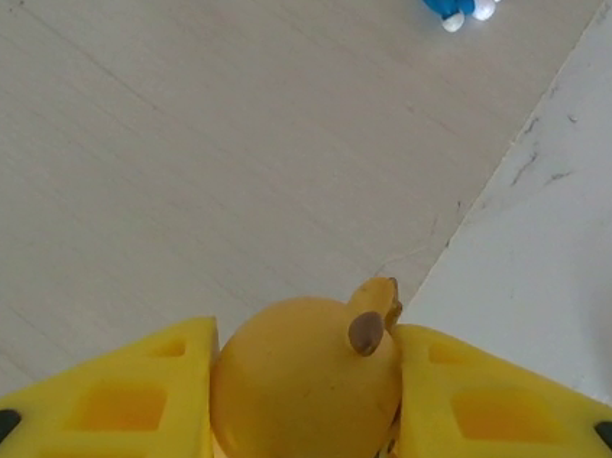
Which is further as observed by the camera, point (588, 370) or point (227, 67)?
point (588, 370)

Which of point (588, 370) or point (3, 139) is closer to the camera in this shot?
point (3, 139)

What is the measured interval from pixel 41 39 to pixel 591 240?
191mm

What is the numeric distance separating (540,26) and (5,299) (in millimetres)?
148

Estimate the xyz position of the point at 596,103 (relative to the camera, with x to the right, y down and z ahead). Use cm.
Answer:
(11.3, -4.9, 21.6)

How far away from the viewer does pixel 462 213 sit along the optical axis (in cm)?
13.8

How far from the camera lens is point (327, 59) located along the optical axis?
139 millimetres

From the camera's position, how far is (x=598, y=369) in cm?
20.2

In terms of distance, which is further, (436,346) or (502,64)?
(502,64)

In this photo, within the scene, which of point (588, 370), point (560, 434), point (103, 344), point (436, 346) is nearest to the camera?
point (560, 434)

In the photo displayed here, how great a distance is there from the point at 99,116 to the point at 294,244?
0.182 ft

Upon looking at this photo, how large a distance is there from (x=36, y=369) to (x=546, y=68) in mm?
142

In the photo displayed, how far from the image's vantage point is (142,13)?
0.447 feet

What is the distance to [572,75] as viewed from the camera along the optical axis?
21.7 centimetres

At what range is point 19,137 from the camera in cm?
13.0

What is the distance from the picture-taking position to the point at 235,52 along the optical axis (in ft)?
0.450

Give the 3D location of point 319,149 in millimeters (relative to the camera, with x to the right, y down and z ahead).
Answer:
(3, -19, 136)

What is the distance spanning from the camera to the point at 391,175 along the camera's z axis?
5.39 inches

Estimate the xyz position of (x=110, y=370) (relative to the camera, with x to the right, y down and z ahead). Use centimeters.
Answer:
(-2.6, 1.9, 7.6)

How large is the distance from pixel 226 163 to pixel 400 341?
0.218 feet

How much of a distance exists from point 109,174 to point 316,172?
0.048 m

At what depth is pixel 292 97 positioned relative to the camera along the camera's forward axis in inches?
5.39

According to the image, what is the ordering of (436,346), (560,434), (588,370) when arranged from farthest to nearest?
1. (588,370)
2. (436,346)
3. (560,434)
